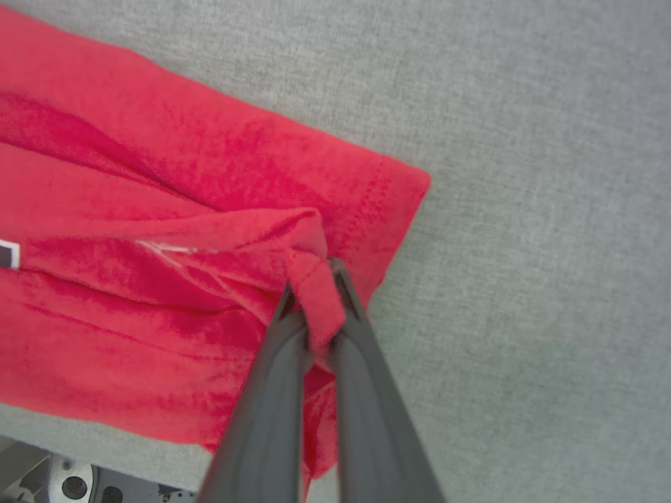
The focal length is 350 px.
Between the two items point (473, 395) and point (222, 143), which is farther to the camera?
point (473, 395)

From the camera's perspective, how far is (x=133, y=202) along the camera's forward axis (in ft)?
0.379

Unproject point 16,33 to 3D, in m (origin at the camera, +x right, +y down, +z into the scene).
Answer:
(-0.113, -0.078, 0.109)

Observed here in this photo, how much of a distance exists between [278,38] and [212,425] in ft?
0.477

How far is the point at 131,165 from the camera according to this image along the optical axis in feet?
0.392

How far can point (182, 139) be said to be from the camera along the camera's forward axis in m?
0.116

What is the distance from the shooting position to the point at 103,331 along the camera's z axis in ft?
0.400

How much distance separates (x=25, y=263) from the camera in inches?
4.71

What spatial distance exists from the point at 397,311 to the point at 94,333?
0.378ft

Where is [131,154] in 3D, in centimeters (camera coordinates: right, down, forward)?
(-7.3, -3.5, 11.7)

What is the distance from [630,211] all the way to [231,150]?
153mm

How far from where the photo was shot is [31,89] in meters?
0.110

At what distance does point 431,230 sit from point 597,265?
67 mm

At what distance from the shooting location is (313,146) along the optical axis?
0.120 m

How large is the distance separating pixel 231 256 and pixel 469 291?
0.295ft

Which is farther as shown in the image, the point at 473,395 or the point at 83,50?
the point at 473,395

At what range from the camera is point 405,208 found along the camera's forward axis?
0.127 meters

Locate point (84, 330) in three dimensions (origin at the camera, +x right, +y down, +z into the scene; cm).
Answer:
(-9.4, 3.0, 12.2)

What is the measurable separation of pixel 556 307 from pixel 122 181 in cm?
16.9

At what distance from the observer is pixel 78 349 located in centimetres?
12.2

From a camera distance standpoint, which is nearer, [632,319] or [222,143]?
[222,143]
